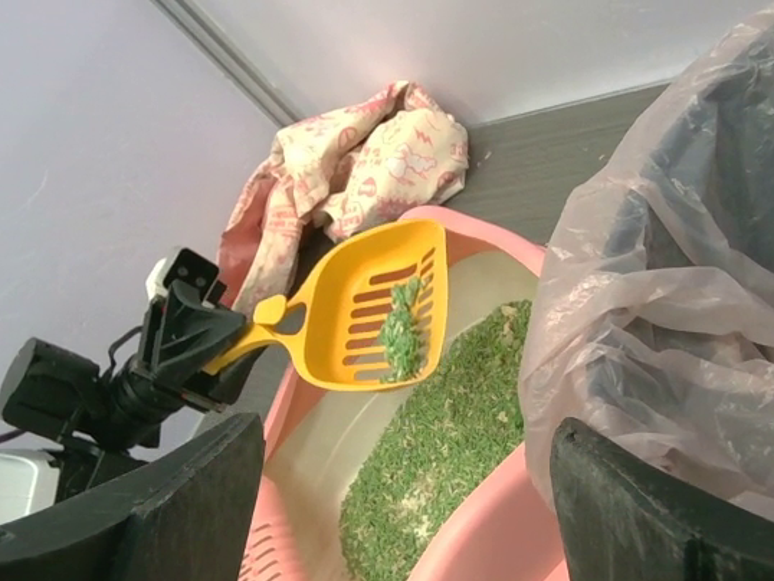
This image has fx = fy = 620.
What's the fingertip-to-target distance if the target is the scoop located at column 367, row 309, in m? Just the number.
0.249
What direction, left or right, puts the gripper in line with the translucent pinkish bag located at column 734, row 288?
right
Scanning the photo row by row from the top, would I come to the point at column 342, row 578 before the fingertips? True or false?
false
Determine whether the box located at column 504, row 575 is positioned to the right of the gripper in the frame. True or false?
true
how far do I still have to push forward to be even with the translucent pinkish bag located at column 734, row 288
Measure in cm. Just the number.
3.0
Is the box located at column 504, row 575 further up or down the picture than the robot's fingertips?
down
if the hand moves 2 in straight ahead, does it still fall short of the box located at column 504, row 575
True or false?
false
